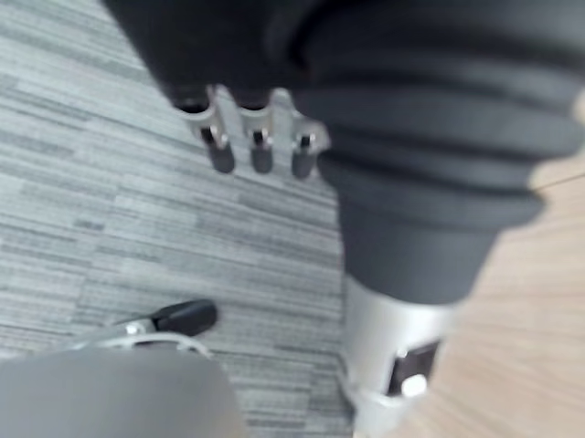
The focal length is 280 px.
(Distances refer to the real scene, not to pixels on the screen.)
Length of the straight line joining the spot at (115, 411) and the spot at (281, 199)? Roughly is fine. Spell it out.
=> Fifty-eight centimetres.
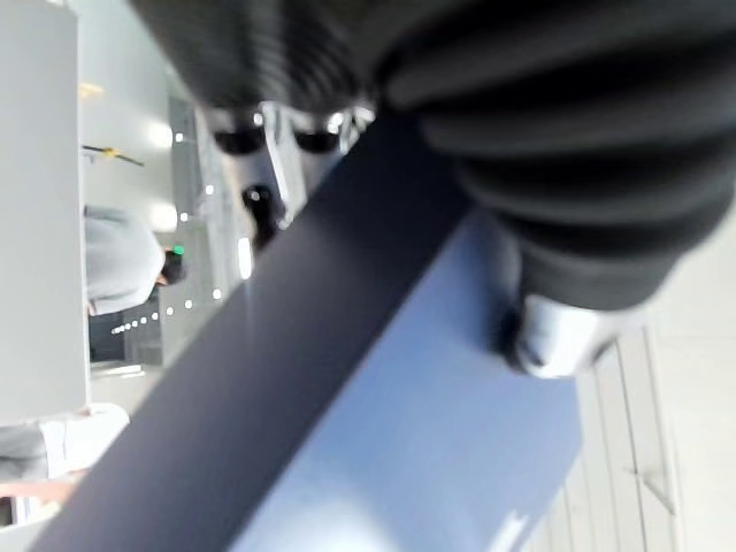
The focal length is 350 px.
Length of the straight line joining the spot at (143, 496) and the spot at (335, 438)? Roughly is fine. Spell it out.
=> Five centimetres.
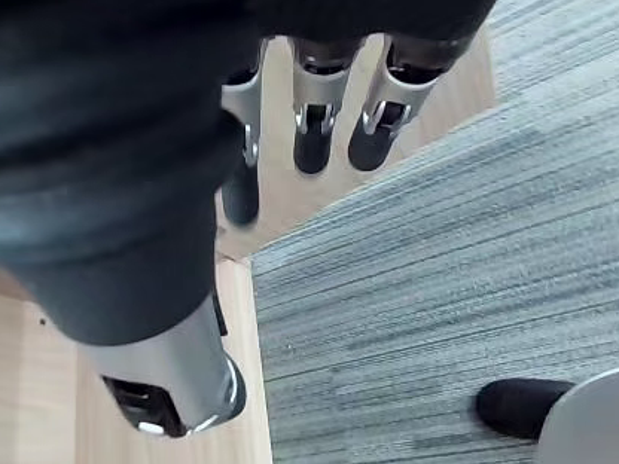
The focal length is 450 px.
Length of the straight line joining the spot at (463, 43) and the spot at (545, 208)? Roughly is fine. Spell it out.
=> Fifty-nine centimetres.
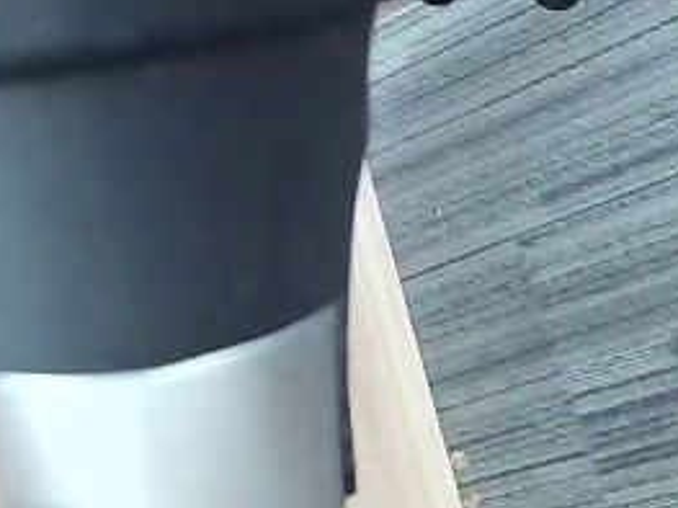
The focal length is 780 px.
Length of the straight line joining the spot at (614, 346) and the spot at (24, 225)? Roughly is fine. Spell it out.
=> Sixty centimetres.
